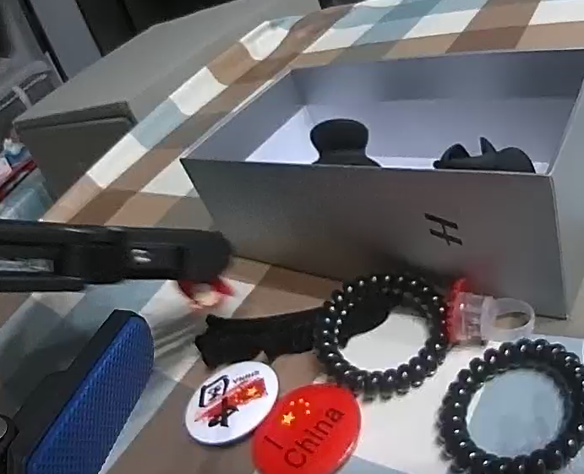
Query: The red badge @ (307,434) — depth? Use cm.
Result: 17.3 cm.
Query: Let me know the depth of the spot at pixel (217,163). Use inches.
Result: 9.1 in from the camera.
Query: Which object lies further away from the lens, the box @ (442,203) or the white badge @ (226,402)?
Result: The white badge.
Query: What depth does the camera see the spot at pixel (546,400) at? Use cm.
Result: Roughly 14.9 cm.
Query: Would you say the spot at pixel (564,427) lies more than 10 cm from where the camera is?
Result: yes
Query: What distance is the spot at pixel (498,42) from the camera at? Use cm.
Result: Roughly 37.9 cm.
